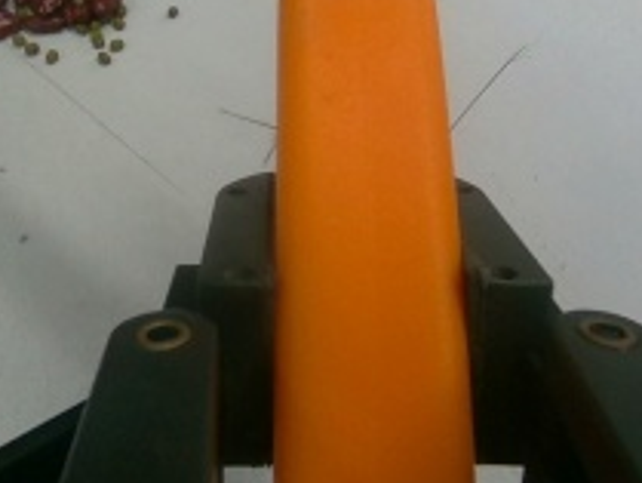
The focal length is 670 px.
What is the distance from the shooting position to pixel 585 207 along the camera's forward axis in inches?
9.88

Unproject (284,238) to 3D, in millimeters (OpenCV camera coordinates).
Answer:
(-5, 0, 85)

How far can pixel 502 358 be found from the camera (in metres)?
0.080

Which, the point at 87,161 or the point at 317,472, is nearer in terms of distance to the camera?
the point at 317,472

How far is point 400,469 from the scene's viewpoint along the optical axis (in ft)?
0.242

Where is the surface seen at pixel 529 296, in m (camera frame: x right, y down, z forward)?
(0.024, 0.006, 0.078)

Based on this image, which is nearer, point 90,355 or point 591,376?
point 591,376

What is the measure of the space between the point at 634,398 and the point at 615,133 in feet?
0.773

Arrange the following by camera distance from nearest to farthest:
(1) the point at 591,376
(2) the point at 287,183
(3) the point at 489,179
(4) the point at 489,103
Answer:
(1) the point at 591,376 < (2) the point at 287,183 < (3) the point at 489,179 < (4) the point at 489,103

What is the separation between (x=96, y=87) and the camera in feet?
0.787

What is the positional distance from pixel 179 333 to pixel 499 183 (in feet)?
0.645

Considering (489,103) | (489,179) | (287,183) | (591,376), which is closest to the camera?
(591,376)

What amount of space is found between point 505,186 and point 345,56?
0.557ft

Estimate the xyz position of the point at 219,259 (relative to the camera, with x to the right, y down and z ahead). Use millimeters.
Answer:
(-13, 2, 83)

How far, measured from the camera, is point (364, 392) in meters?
0.077

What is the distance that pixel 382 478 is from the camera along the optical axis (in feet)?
0.241

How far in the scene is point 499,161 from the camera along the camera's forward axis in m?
0.255

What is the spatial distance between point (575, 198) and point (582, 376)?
7.87 inches

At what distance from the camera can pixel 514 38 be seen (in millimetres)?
293

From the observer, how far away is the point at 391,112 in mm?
90

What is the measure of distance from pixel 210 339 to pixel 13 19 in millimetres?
225

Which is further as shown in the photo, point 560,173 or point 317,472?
point 560,173
